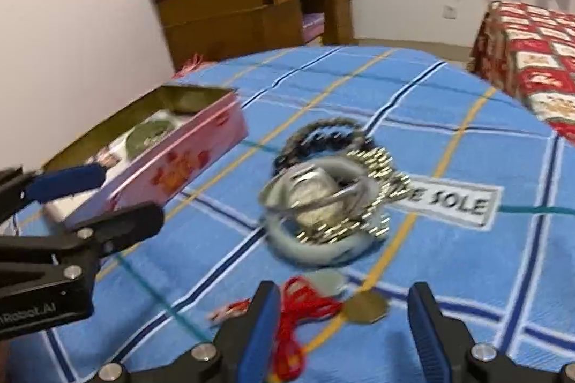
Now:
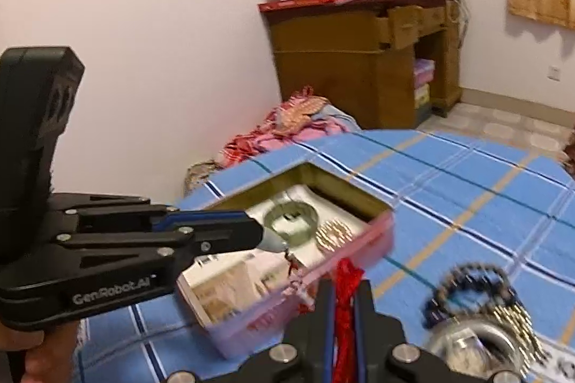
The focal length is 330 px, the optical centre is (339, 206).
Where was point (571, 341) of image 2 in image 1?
[447, 173]
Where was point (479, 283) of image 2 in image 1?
[331, 138]
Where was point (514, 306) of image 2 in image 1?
[372, 150]
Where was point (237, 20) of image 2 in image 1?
[124, 1]
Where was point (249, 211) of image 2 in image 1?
[118, 136]
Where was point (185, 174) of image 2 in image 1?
hidden
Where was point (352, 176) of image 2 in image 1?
hidden
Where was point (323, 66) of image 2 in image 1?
[210, 31]
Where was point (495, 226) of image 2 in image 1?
[351, 98]
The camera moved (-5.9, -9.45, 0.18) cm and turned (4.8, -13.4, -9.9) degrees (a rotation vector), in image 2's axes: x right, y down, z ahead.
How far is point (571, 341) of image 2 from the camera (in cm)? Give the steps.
In image 1: (447, 173)
Lens distortion: too large to triangulate
Depth by eye ≈ 19.7 cm
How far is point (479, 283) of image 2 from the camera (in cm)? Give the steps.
In image 1: (331, 138)
Lens distortion: too large to triangulate
Depth by eye ≈ 26.4 cm
